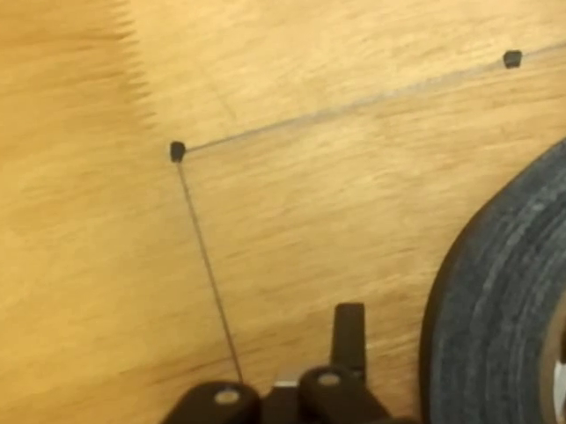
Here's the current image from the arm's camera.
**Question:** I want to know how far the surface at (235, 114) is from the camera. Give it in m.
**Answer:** The surface at (235, 114) sits about 0.197 m away.

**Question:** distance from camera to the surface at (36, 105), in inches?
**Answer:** The camera is 8.2 in from the surface at (36, 105).

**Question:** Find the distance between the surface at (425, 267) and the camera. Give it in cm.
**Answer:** Close to 18.2 cm.

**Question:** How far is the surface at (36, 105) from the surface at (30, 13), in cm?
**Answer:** 2.8 cm

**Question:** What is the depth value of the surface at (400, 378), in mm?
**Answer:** About 180 mm.

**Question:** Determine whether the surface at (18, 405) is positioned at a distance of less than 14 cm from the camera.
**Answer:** nope

